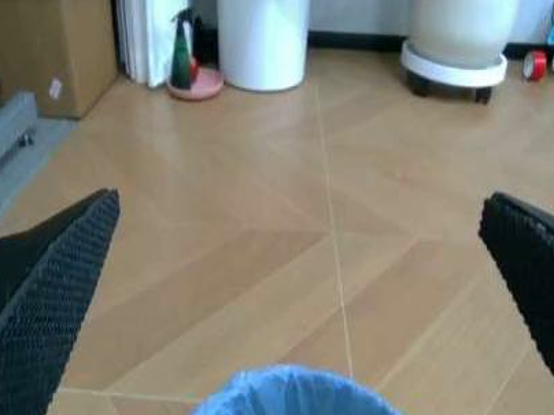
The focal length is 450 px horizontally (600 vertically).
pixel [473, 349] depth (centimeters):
83
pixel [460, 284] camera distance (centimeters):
96
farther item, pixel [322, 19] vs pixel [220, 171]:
pixel [322, 19]
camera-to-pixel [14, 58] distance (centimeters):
136
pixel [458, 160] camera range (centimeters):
137
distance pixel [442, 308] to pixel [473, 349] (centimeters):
9
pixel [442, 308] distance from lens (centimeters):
91
